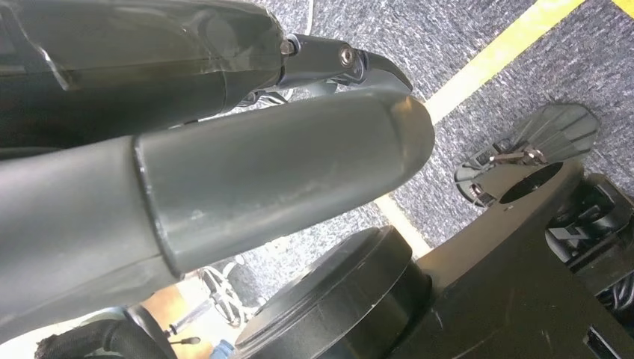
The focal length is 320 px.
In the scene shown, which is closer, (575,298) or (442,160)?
(575,298)

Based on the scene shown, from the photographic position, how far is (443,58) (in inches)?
22.86

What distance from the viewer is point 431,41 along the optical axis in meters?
0.583

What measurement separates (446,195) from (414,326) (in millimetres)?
577

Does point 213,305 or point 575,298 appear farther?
point 213,305

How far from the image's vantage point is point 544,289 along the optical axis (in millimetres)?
157

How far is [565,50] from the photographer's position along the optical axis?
47.2 cm

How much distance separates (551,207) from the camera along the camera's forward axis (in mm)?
181

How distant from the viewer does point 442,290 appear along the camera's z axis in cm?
15.7

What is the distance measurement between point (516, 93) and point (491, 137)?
8.5 cm

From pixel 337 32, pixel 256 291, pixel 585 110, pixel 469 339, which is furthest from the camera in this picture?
pixel 256 291

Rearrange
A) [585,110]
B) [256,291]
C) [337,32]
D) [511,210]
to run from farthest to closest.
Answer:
[256,291]
[337,32]
[585,110]
[511,210]

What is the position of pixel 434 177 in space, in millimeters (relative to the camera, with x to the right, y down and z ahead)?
(241, -10, 678)

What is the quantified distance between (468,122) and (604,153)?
0.204m

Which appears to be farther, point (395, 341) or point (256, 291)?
point (256, 291)

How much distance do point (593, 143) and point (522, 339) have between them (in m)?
0.488

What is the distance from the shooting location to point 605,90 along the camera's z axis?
46.1 centimetres

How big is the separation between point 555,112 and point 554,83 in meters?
0.045

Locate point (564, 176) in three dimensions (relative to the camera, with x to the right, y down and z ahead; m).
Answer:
(0.153, -0.003, 0.199)

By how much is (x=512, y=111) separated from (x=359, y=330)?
541mm

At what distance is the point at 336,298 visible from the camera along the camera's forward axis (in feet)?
0.472

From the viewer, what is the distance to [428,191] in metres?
0.698

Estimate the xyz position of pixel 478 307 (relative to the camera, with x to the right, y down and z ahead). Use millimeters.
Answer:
(74, 58, 149)
